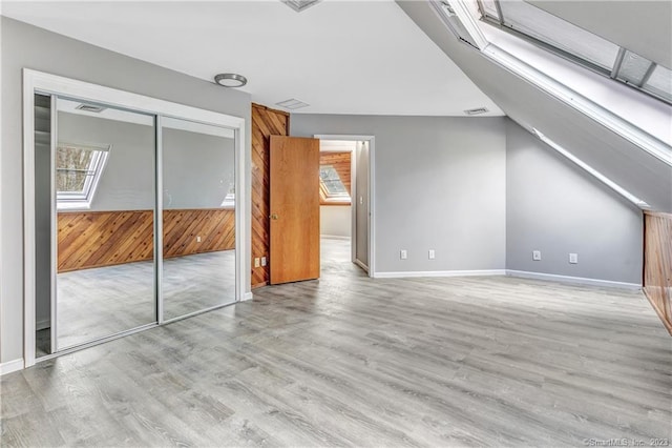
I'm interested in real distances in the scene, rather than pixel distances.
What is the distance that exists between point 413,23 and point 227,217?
2.53m

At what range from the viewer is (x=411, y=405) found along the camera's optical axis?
5.78 ft

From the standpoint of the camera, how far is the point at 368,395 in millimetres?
1852

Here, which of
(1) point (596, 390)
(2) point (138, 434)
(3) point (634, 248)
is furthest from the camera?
(3) point (634, 248)

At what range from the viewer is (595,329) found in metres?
2.82

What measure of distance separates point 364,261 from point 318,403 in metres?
3.82

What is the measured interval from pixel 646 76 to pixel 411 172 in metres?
3.56

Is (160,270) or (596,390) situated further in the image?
(160,270)

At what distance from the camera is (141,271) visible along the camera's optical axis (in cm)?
303

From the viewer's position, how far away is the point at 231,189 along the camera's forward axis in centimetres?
363

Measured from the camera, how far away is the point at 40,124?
240cm

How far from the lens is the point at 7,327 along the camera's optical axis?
216cm

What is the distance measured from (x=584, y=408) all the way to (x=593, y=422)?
12 cm

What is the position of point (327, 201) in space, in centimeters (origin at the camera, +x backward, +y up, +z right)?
(-1036, 70, -28)

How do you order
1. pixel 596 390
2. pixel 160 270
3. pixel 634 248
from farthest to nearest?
pixel 634 248 > pixel 160 270 > pixel 596 390

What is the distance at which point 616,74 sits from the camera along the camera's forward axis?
144 centimetres

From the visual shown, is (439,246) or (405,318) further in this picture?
(439,246)

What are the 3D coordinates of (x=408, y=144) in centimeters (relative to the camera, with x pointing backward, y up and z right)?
(-484, 114, 105)

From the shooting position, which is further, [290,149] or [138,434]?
[290,149]

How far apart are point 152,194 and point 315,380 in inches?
84.8

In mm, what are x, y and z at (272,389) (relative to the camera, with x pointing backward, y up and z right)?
(-1922, -948, -364)

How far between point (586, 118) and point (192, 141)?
313 centimetres

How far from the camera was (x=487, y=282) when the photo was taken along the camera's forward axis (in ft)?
14.8
